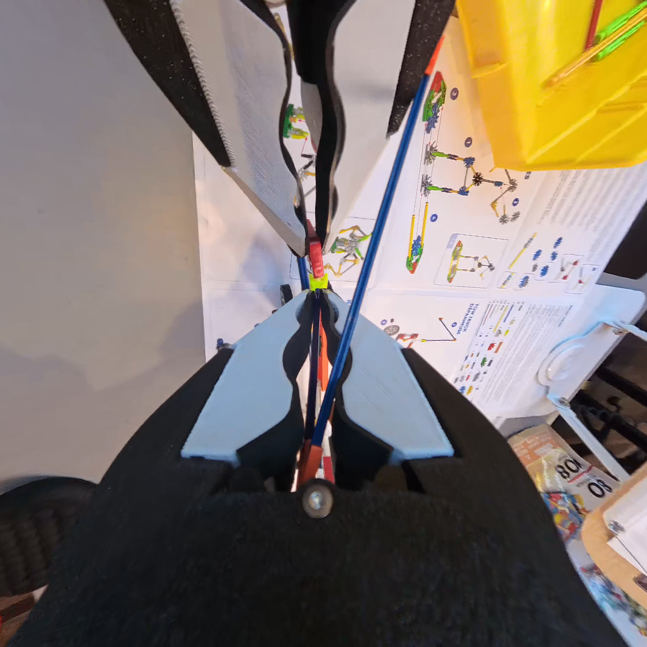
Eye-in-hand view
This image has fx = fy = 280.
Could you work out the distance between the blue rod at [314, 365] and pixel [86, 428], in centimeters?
26.6 centimeters
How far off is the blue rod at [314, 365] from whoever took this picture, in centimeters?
11.2 centimeters
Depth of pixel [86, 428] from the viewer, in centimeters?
25.4 centimeters
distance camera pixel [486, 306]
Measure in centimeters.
31.4 centimeters
